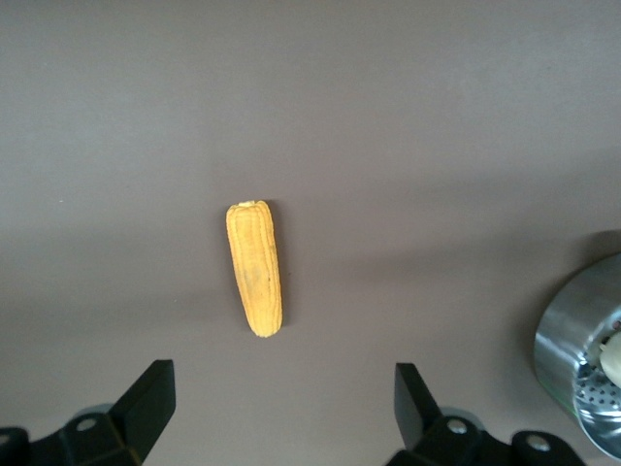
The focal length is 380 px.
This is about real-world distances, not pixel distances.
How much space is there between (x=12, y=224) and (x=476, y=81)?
554mm

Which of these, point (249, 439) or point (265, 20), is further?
point (249, 439)

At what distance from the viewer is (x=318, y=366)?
1.582ft

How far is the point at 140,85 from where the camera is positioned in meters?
0.402

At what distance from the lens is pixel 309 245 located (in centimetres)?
44.4

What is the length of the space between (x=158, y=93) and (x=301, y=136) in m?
0.161

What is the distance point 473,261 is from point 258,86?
0.319m

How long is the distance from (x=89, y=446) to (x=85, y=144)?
0.407 m

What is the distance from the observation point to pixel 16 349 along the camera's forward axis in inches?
18.82

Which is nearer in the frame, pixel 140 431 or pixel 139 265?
pixel 140 431

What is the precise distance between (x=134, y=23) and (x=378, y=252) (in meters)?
0.363

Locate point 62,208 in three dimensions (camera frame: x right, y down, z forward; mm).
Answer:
(-292, -31, 434)

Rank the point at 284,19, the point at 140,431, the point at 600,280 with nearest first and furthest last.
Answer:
the point at 140,431 < the point at 284,19 < the point at 600,280

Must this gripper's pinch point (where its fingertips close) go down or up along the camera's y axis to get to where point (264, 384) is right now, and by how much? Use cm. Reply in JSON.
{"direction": "down", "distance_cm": 13.7}

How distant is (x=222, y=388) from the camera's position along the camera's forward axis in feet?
1.609

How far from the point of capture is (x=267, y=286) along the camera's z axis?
41.4 centimetres

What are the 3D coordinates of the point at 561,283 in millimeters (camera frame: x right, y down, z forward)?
(304, 60, 455)

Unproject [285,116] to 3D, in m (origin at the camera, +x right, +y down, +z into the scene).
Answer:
(-0.030, -0.129, 0.409)

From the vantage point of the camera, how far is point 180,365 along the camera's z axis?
0.482 meters

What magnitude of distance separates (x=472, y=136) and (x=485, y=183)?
55 mm

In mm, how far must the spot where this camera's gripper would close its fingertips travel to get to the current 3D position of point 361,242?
292

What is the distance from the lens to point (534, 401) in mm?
494

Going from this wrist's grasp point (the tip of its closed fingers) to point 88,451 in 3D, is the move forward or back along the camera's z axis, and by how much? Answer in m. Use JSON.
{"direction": "back", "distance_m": 0.069}

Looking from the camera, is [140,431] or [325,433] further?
[325,433]

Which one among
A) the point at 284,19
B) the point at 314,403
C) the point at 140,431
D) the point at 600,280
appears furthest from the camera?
the point at 314,403

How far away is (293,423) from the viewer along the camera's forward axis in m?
0.503

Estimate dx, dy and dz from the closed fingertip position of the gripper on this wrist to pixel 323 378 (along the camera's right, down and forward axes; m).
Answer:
(0.025, 0.126, 0.322)
